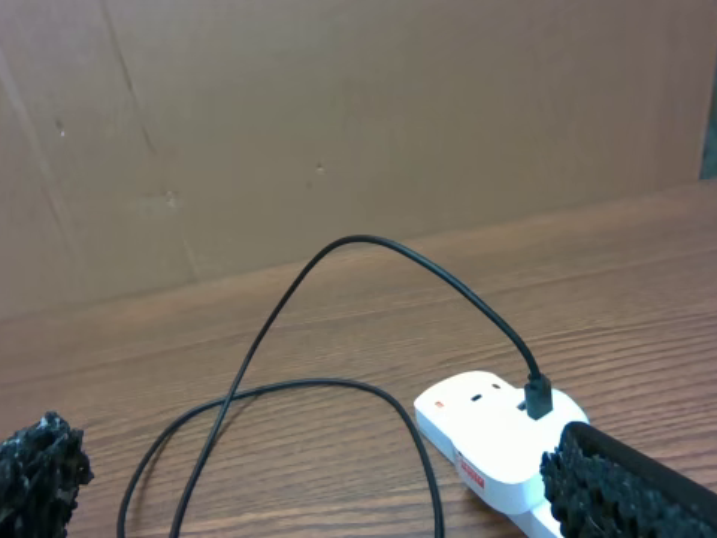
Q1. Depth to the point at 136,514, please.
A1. ~0.312 metres.

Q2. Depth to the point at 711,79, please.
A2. ~0.589 metres.

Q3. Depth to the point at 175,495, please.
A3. ~0.321 metres.

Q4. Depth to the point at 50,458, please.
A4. ~0.079 metres.

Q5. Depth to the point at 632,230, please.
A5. ~0.551 metres.

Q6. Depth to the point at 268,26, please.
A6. ~0.525 metres.

